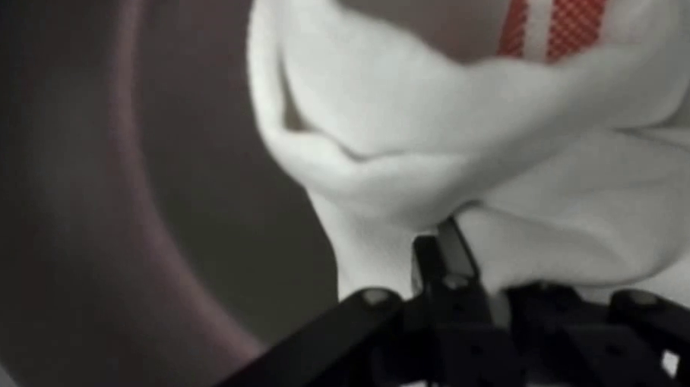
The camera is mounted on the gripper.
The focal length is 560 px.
**At what distance from the camera does the surface at [403, 174] appear?
Options: 9cm | 4cm | 14cm | 6cm**
14cm

**How much distance separates the camera from the surface at [548, 27]?
Options: 46cm | 14cm | 25cm**
14cm

**The surface at [675, 280] is how far from the surface at [403, 174]?
Options: 4cm | 7cm | 3cm**
7cm

